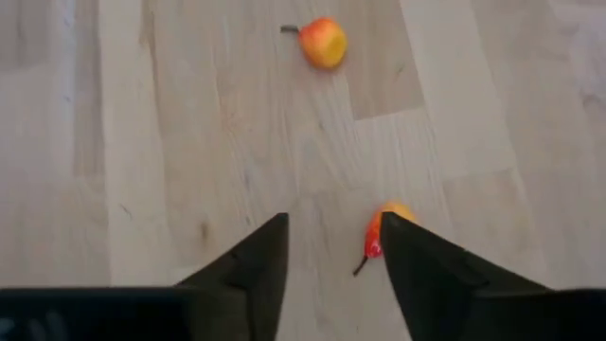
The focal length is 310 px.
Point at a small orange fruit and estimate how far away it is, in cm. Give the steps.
Pixel: (323, 38)
Edges: (303, 51), (335, 22)
Apparent size = √((335 − 303)² + (51 − 22)²) = 43 px
Actual size ≈ 2.7 cm
Distance from the camera = focal length × actual size / apparent size = 310 × 2.7 / 43 = 19.5 cm
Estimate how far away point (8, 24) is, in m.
0.257
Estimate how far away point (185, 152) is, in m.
0.219
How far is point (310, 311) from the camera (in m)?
0.191
